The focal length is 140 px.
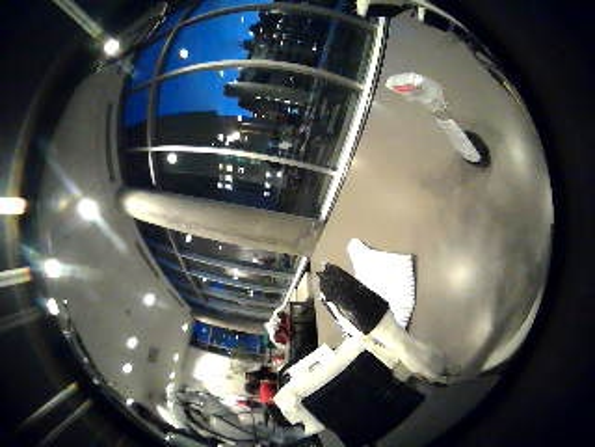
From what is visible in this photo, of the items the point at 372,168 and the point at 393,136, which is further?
the point at 372,168

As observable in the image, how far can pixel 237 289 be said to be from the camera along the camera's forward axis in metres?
4.56

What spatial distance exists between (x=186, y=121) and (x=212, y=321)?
8.95 meters

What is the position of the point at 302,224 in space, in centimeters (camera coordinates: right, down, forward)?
(8.0, 5.7, 197.2)

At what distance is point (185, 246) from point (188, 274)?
113.9 cm

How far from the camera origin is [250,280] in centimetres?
396.0

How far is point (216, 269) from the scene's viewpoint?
3696 mm

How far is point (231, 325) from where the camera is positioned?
15.724ft

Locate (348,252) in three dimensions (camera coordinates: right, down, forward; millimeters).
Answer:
(238, 146, 614)

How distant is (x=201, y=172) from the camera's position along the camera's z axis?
287.2cm

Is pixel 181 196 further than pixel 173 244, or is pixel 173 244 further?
pixel 173 244

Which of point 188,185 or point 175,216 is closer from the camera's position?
point 175,216

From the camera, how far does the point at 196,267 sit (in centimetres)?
367.0

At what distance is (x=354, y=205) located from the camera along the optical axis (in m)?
0.65

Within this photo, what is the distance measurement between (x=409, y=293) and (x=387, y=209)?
0.885 feet

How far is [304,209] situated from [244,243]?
216.4 cm

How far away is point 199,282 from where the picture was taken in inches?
170.09

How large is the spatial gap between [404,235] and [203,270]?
4.92 metres

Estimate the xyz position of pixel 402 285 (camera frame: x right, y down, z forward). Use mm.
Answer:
(269, 166, 284)

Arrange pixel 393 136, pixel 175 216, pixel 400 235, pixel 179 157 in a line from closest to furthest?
pixel 400 235 → pixel 393 136 → pixel 175 216 → pixel 179 157

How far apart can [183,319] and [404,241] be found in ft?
24.38

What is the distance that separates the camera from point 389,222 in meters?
0.40

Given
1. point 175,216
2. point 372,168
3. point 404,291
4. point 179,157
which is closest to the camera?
point 404,291
